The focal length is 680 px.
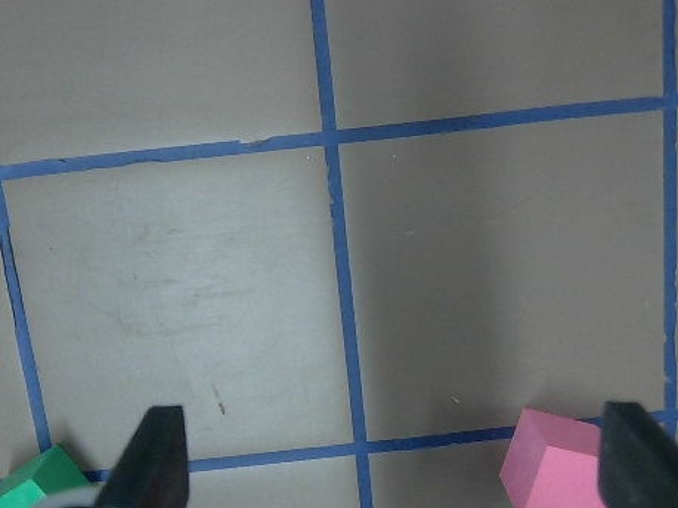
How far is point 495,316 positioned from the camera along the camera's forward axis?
49.9cm

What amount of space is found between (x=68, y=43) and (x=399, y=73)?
224 mm

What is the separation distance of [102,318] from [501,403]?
29.9cm

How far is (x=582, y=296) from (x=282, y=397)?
23.1 centimetres

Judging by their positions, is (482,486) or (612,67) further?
(482,486)

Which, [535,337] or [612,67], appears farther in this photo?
[535,337]

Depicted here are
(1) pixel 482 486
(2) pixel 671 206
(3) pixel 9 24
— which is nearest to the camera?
(3) pixel 9 24

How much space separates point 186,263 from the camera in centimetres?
48.8

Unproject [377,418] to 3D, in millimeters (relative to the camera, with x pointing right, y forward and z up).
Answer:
(29, 511, -123)

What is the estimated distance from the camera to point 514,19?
0.46m

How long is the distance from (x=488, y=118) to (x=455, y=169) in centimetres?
4.1

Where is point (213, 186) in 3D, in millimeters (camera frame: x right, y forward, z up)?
(-88, 479, 47)

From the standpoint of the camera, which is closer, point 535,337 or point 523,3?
point 523,3

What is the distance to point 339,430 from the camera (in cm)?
51.3

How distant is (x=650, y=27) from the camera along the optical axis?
46.7 cm

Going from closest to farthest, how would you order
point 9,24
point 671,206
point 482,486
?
point 9,24, point 671,206, point 482,486

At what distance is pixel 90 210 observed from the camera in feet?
1.57

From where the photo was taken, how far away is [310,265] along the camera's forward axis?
490 millimetres

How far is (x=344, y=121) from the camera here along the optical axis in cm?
47.2

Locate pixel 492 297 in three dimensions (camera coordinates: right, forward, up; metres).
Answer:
(0.111, 0.497, -0.032)

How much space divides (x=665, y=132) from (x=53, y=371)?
46.9 centimetres

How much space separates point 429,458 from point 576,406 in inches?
4.60

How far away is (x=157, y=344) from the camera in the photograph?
0.50 meters
